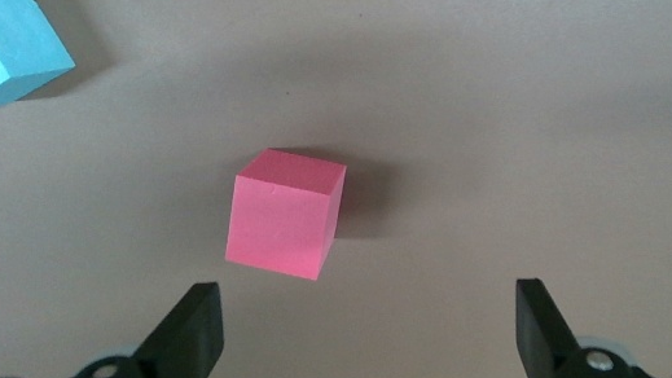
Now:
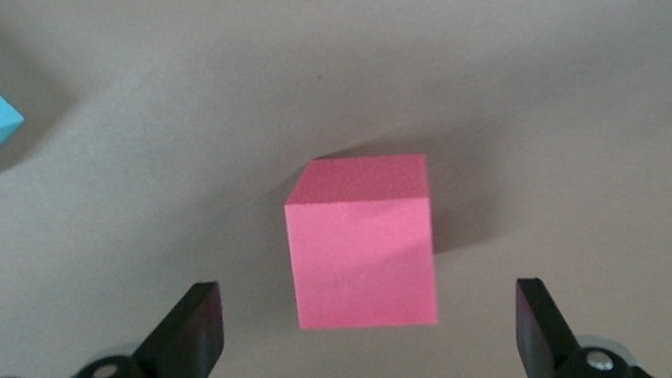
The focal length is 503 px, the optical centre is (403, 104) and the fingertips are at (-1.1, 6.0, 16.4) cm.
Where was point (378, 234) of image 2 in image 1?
[291, 211]
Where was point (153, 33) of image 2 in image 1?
[181, 31]
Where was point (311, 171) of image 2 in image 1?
[263, 156]
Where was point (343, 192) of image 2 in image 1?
[277, 177]
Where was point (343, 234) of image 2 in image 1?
[269, 205]
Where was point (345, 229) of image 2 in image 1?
[271, 202]
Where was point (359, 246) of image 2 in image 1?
[277, 215]
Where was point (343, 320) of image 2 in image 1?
[254, 261]
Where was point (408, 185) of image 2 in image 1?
[322, 184]
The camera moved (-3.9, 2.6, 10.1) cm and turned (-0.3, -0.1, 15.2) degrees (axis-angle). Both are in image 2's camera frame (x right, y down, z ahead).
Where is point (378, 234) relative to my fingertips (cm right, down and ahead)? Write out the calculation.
In image 1: (291, 211)
Lens distortion: small
Without the rotation = (291, 211) rotated by (0.3, 0.1, -15.2) degrees = (324, 234)
Parallax in x = 324 - 378 = -54 px
Pixels from centre = 324 - 403 = -79 px
Depth = (focal length * move right - pixels from centre * move ahead) / parallax = (503 * (-3.9) - (-79) * 10.1) / (-54) = (-1961.7 - (-797.9)) / (-54) = -1163.8 / (-54) = 21.6 cm
Right of the camera = (x - centre x) * depth / focal length = (378 - 403) * 21.6 / 503 = -1.1 cm
Down from the camera = (y - centre y) * depth / focal length = (234 - 104) * 21.6 / 503 = 5.6 cm
From the fingertips = (right, down, depth) - fingertips = (-1.1, 5.6, 21.6) - (-1.1, 6.0, 16.4) = (0.0, -0.4, 5.2) cm
Would the fingertips close on that exact spot? no
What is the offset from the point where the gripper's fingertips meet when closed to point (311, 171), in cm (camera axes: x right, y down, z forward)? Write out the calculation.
In image 1: (263, 156)
Lens distortion: small
Without the rotation = (263, 156) rotated by (0.3, 0.1, -15.2) degrees = (282, 188)
Parallax in x = 282 - 311 = -29 px
Pixels from centre = 282 - 403 = -121 px
Depth = (focal length * move right - pixels from centre * move ahead) / parallax = (503 * (-3.9) - (-121) * 10.1) / (-29) = (-1961.7 - (-1222.1)) / (-29) = -739.6 / (-29) = 25.5 cm
Right of the camera = (x - centre x) * depth / focal length = (311 - 403) * 25.5 / 503 = -4.7 cm
Down from the camera = (y - centre y) * depth / focal length = (171 - 104) * 25.5 / 503 = 3.4 cm
From the fingertips = (right, down, depth) - fingertips = (-4.7, 3.4, 25.5) - (-1.1, 6.0, 16.4) = (-3.6, -2.6, 9.1) cm
Would the fingertips close on that exact spot? no
